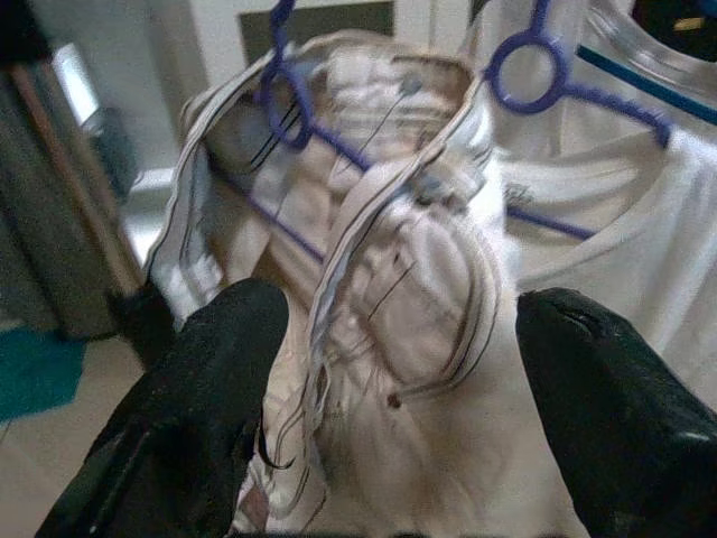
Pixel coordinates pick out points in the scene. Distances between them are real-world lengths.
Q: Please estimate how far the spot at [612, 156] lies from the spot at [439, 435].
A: ~17 cm
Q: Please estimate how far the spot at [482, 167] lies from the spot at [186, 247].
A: ~18 cm
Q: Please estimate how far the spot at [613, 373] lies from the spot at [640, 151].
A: ~21 cm
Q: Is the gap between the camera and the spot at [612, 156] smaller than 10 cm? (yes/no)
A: No
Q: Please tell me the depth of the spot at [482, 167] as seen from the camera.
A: ~18 cm
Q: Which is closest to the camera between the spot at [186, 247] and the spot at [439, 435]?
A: The spot at [439, 435]
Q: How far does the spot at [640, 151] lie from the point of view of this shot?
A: ~23 cm
